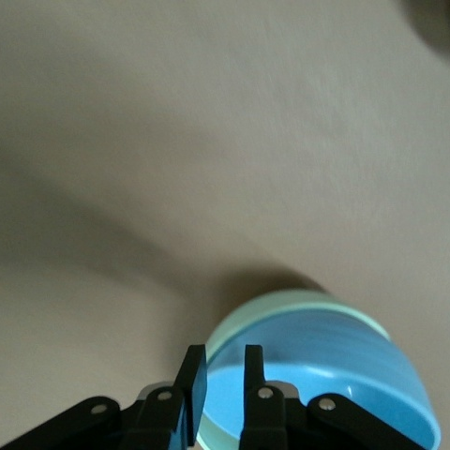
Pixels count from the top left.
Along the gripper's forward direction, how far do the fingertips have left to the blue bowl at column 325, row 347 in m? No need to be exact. 0.01
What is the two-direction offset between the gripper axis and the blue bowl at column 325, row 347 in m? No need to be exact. right: 0.05 and up: 0.00
